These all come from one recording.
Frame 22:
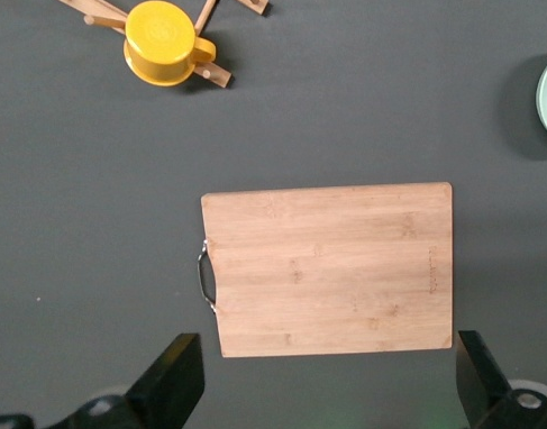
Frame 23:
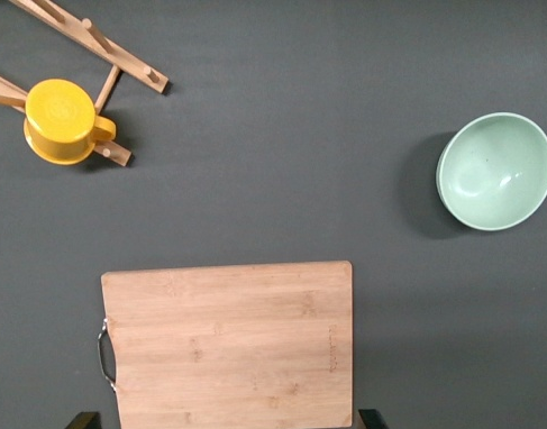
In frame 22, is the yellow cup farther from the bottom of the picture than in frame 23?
Yes.
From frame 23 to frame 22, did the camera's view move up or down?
Down.
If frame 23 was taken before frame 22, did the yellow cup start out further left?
Yes.
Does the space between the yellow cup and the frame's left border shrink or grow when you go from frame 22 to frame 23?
Shrink.
